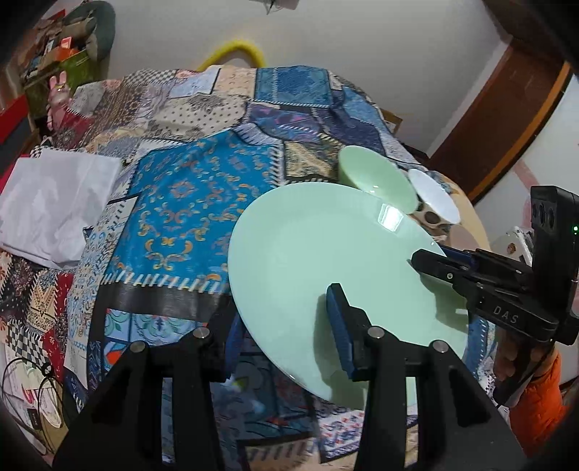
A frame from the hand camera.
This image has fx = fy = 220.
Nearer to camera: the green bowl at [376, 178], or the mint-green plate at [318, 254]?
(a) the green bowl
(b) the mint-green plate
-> (b)
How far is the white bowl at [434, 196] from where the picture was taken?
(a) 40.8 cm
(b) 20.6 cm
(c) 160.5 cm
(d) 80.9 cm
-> (a)
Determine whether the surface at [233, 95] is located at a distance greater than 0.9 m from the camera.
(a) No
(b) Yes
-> (a)
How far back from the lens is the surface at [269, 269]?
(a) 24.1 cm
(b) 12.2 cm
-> (b)
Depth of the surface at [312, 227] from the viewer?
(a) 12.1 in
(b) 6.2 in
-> (b)
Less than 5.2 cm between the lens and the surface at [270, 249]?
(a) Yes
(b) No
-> (b)
